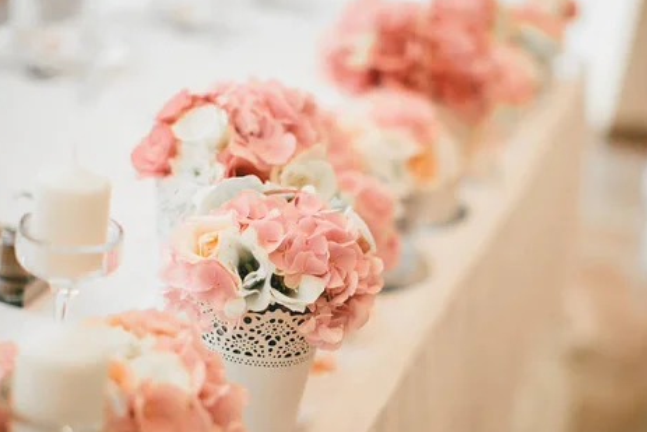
shallower of the glass candle holder seen at [67, 262] and the floral centerpiece seen at [249, 150]: The glass candle holder
distance camera to the flower bouquet seen at [270, 292]: 113.5 cm
camera depth of the pink hydrangea bloom seen at [168, 407]: 100.7 cm
the white pillar candle seen at [60, 392] z distance from camera: 94.6 cm
estimated depth of point [309, 140]: 131.9 cm
depth of the white ceramic vase seen at [266, 373]: 118.6 cm
depth reading for point [53, 236]: 110.1 cm
distance camera to point [172, 186]: 130.5 cm
